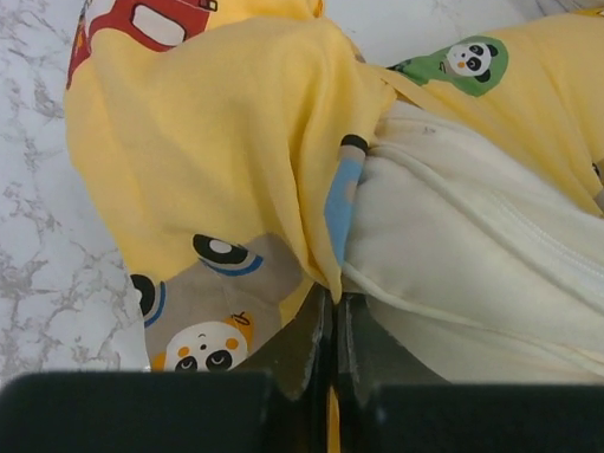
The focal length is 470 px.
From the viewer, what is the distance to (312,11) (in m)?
0.173

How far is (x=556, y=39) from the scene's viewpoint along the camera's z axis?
21.5 cm

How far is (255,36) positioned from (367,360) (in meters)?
0.094

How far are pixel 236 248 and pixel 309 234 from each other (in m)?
0.030

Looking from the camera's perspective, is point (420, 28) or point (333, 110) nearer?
point (333, 110)

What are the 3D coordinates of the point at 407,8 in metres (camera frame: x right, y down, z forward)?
(0.085, -0.177, 0.370)

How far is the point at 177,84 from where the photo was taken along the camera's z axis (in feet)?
0.450

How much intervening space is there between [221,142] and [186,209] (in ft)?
0.079

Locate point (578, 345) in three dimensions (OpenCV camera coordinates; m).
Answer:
(0.066, 0.029, 0.105)

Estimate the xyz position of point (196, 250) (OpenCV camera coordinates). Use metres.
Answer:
(-0.033, 0.008, 0.150)

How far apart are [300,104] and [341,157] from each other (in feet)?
0.062

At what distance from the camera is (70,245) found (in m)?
0.320

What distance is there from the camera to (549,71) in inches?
8.05

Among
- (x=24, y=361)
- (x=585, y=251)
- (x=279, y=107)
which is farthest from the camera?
(x=24, y=361)

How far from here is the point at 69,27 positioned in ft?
1.123

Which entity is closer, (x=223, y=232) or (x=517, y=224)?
(x=517, y=224)

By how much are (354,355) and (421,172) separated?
54 millimetres

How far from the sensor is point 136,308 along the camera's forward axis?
12.50 inches

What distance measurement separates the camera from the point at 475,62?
208 mm

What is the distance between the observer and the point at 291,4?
0.548ft

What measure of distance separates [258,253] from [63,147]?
0.817ft

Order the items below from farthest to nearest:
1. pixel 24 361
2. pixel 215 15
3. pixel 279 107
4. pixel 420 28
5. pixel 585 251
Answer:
pixel 420 28 > pixel 24 361 > pixel 215 15 > pixel 279 107 > pixel 585 251
